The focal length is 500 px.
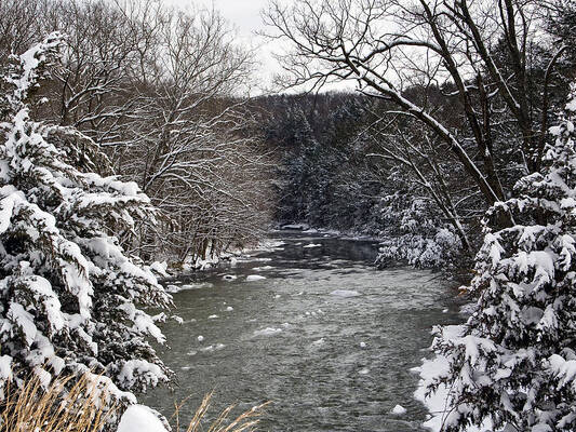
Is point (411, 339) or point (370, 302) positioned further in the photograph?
point (370, 302)

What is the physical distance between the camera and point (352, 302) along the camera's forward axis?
16.9 meters

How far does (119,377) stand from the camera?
5501 millimetres

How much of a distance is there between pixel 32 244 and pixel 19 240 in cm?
25

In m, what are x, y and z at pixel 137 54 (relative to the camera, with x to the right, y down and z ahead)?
(-5.71, -6.13, 18.84)

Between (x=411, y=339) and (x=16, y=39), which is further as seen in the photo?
(x=16, y=39)

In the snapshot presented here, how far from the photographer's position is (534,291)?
4.89 m

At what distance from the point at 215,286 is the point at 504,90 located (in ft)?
45.8

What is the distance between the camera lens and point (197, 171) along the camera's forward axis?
20075 mm

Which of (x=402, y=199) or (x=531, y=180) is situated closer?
(x=531, y=180)

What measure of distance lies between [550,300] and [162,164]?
14.9m

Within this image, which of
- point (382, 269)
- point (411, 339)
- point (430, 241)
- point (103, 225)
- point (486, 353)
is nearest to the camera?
point (486, 353)

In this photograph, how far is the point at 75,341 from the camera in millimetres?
5110

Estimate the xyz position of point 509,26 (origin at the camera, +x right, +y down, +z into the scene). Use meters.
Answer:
(4.25, -3.64, 9.62)

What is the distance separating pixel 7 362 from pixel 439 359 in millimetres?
9096

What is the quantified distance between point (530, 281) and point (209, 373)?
7.25 meters

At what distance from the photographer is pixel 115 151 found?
662 inches

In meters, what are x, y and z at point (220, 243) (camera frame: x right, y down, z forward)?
(-3.88, 1.59, 28.76)

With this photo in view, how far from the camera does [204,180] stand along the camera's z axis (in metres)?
18.7

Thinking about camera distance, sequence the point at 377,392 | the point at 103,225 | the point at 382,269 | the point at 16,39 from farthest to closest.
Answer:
the point at 382,269 → the point at 16,39 → the point at 377,392 → the point at 103,225

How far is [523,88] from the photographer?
9305mm

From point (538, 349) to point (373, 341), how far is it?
777cm

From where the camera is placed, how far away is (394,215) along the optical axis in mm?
26599
